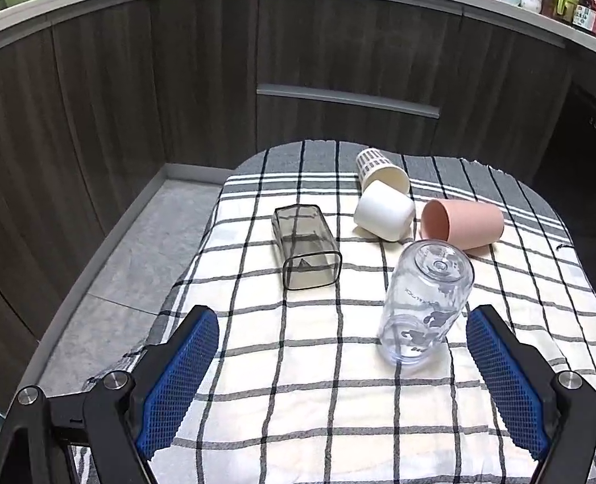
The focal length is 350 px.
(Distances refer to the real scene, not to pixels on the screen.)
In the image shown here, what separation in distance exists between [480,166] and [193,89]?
2.996 ft

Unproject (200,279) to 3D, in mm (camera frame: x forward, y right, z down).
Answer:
(397, -114, 44)

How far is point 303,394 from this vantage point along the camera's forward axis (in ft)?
0.990

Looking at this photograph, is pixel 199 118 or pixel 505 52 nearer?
pixel 505 52

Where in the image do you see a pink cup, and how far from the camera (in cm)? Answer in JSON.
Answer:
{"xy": [462, 224], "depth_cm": 39.9}

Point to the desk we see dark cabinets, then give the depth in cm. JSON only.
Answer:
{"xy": [346, 56], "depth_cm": 90.0}

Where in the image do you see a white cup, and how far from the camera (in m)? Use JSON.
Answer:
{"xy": [383, 210], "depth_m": 0.424}

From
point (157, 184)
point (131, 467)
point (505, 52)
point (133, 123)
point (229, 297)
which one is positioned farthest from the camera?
point (157, 184)

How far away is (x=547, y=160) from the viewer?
0.904 m

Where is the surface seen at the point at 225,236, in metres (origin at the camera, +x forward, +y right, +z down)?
(0.453, -0.095, -0.007)

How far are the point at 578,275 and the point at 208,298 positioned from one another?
0.521 meters

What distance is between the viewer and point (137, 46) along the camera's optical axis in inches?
34.96

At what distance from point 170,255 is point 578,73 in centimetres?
138.5

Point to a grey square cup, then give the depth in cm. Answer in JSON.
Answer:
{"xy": [305, 247], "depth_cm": 37.3}

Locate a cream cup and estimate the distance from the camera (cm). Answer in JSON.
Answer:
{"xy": [381, 171], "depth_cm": 46.7}

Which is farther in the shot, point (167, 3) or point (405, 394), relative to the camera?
point (167, 3)

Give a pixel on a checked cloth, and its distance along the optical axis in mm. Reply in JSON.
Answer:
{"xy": [346, 397], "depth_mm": 300}

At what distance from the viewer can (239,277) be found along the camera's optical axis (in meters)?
0.403

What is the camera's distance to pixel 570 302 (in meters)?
0.370

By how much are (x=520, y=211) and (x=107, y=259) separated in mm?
1133

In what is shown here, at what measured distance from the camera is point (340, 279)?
0.408 meters

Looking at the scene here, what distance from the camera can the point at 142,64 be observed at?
946mm

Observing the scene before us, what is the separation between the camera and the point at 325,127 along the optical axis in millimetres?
1070
